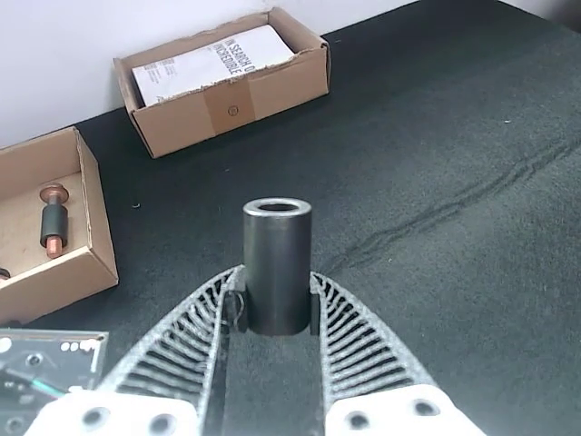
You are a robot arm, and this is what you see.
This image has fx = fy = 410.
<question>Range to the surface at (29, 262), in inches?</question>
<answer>It's roughly 12.9 in from the lens.</answer>
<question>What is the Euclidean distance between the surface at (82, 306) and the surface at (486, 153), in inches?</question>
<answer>Estimated: 12.6 in.</answer>
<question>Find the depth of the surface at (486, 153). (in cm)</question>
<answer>That's 32.1 cm.</answer>
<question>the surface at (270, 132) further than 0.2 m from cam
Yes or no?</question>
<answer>yes</answer>
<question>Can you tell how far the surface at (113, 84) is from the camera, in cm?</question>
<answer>Around 45.7 cm.</answer>
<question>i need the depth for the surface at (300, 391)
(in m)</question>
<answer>0.229 m or so.</answer>
